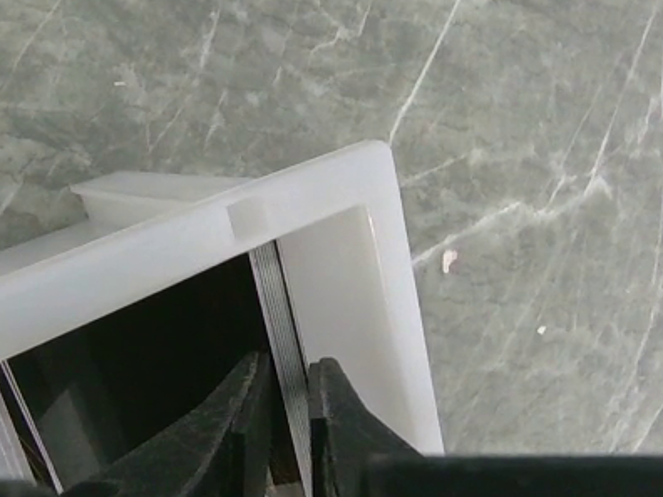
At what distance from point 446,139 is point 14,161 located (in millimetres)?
153

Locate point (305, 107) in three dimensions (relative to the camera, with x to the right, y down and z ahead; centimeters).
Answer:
(-0.8, -4.4, 21.1)

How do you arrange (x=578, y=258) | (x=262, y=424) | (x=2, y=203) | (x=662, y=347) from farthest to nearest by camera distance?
1. (x=662, y=347)
2. (x=578, y=258)
3. (x=2, y=203)
4. (x=262, y=424)

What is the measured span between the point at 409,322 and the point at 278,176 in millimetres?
44

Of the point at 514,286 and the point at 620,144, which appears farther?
the point at 620,144

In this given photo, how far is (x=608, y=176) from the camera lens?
325 millimetres

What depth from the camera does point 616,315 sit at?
34.8 centimetres

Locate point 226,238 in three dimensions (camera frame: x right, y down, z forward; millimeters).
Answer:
(-18, -2, 110)

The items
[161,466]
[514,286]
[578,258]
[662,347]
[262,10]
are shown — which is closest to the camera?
[161,466]

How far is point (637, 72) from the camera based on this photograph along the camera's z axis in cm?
32.9

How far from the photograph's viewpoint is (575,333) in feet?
1.069

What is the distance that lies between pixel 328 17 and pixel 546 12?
11.5 centimetres

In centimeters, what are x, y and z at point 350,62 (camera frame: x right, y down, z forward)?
(0.6, -6.1, 22.0)

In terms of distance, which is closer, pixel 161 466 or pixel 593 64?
pixel 161 466

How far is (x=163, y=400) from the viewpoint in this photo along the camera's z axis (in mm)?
167

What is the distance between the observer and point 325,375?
0.414ft

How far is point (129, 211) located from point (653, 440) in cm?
36.8

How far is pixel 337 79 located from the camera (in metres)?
0.218

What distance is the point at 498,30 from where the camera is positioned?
10.35 inches

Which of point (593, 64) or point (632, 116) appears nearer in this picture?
point (593, 64)

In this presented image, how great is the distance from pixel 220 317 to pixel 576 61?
0.216 m

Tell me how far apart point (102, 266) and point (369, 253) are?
53mm

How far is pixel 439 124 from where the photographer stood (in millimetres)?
249
